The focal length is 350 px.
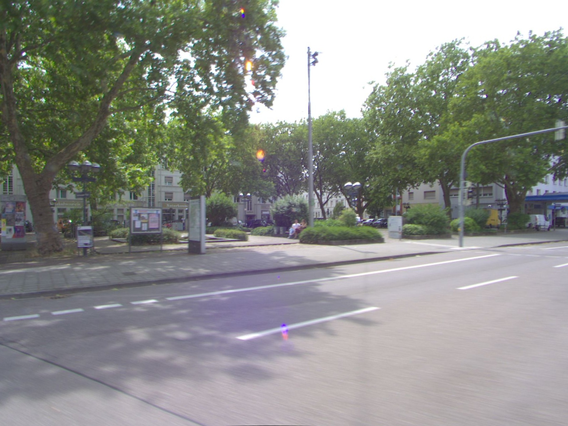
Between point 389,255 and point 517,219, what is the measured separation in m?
29.4

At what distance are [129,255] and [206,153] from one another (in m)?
7.53

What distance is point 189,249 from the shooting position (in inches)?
685

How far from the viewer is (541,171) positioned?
31.7 m

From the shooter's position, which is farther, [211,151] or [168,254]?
[211,151]

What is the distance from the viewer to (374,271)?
457 inches

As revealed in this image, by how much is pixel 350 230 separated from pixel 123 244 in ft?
42.8

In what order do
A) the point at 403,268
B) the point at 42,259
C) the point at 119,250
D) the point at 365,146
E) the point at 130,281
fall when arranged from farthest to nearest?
the point at 365,146 → the point at 119,250 → the point at 42,259 → the point at 403,268 → the point at 130,281

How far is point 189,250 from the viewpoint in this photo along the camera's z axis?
17.1 meters

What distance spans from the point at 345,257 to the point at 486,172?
85.6 feet

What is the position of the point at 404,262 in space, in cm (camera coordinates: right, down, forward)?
(480, 190, 1416)

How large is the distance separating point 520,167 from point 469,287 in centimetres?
3031

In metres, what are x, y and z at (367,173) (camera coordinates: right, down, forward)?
(12.78, -5.88, 54.18)

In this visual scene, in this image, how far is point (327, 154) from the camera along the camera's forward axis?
2146 inches

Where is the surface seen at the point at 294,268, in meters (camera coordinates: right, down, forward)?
(0.35, 1.84, 11.86)

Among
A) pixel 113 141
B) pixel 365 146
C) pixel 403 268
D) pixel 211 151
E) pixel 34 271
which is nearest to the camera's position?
pixel 34 271

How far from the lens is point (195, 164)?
64.1 ft

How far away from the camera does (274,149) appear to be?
169ft

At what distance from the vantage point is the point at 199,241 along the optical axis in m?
14.4

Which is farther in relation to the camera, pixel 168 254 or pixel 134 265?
pixel 168 254

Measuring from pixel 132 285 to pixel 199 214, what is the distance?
6.09 meters

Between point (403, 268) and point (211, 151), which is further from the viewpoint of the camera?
point (211, 151)

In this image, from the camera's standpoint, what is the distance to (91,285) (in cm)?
829
